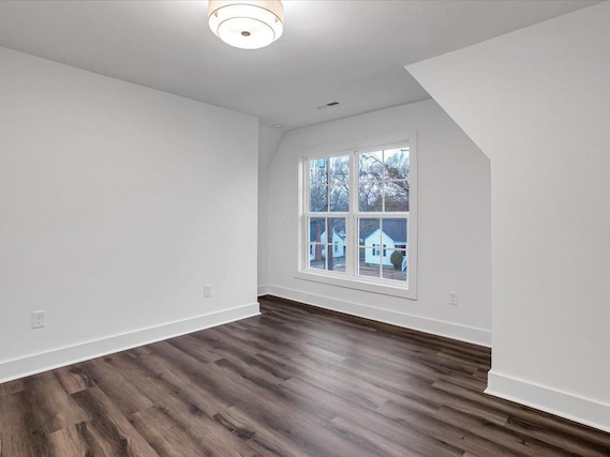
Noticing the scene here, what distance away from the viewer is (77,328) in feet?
9.41

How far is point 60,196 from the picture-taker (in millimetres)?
2759

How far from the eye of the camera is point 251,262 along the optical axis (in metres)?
4.33

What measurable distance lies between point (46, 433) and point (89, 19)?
2.49 m

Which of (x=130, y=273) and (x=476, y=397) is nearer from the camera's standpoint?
(x=476, y=397)

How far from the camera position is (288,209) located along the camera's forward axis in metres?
5.12

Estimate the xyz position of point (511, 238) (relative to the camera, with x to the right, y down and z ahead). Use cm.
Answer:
(140, 7, 244)

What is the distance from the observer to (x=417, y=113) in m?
3.81

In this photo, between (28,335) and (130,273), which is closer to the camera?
(28,335)

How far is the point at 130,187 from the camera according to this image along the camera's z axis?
10.5ft

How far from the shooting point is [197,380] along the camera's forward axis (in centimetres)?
256

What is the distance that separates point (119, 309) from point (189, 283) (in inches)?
28.7

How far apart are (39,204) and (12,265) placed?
50 cm

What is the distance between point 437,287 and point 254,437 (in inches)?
98.4

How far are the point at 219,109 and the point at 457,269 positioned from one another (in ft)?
10.1

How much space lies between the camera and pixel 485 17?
2.18 meters

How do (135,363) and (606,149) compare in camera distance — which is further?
(135,363)

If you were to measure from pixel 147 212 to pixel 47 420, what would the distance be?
1.84 metres

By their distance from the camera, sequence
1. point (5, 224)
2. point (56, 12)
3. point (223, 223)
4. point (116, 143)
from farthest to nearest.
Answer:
point (223, 223) > point (116, 143) > point (5, 224) > point (56, 12)

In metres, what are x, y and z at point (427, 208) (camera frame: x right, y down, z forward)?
(1.30, -0.22, 3.79)

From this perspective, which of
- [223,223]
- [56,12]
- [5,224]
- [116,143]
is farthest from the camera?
[223,223]

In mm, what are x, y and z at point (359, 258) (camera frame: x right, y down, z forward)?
(695, 385, 4514)

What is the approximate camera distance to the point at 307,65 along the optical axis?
2839mm
